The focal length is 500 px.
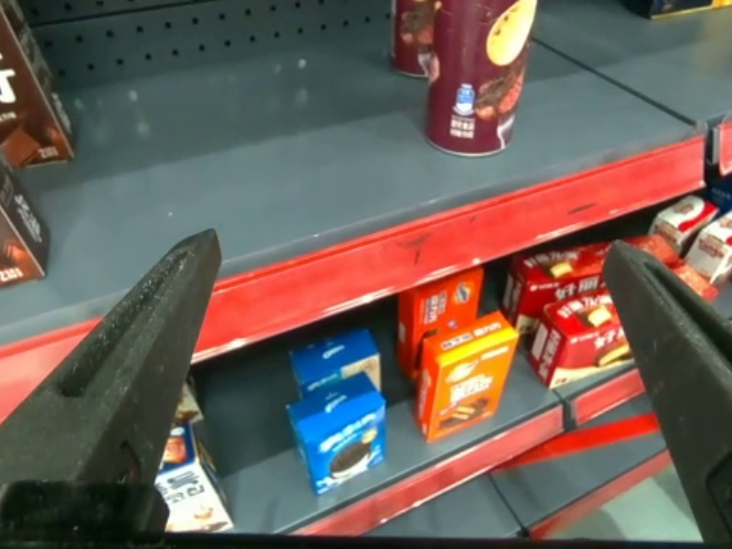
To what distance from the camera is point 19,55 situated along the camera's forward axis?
0.309 m

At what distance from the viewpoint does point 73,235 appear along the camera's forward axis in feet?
0.991

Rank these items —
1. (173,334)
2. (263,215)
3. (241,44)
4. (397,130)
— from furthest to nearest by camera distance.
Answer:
1. (241,44)
2. (397,130)
3. (263,215)
4. (173,334)

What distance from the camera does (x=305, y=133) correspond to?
0.389 meters

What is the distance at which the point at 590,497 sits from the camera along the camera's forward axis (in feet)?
3.268

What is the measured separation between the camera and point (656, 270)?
0.113 m

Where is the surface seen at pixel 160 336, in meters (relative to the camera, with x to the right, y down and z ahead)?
(-0.039, 0.012, 0.096)

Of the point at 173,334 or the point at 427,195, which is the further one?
the point at 427,195

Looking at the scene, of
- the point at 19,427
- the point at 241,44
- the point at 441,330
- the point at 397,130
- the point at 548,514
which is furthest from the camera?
the point at 548,514

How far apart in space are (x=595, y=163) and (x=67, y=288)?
35.6 centimetres

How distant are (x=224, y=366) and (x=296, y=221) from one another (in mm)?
470

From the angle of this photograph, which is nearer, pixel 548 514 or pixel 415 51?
pixel 415 51

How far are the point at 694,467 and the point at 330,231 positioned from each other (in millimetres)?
236

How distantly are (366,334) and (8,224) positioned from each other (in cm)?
40.3

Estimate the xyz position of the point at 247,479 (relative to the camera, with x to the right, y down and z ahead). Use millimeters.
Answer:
(-144, 251, 610)

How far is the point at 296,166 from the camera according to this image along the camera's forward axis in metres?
0.355

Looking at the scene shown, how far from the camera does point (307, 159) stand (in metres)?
0.361

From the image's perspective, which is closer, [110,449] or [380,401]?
[110,449]

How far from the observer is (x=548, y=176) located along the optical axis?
0.353 metres

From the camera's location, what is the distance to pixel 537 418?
0.677 meters

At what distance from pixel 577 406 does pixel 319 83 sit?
55.6cm

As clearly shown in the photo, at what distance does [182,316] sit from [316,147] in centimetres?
28.6

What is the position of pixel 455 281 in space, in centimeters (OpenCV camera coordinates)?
(11.1, 0.8, 61.7)
